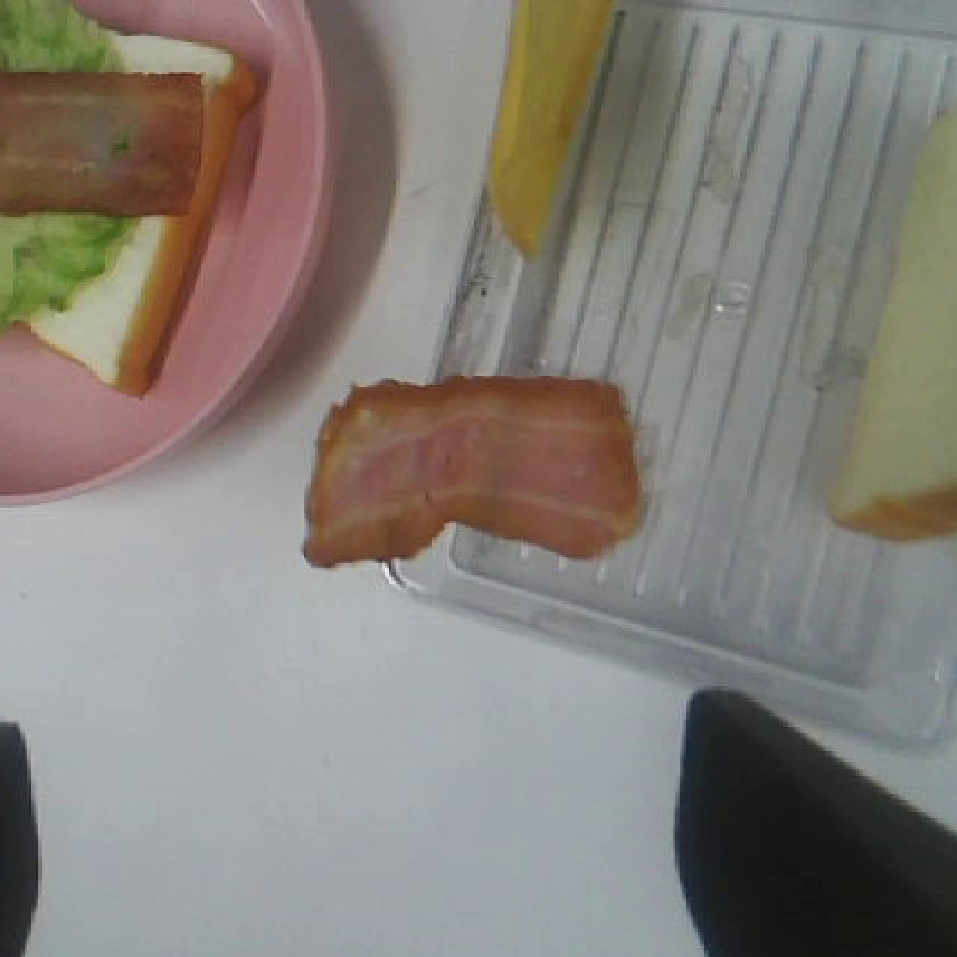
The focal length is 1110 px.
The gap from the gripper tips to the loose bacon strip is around twenty centimetres.
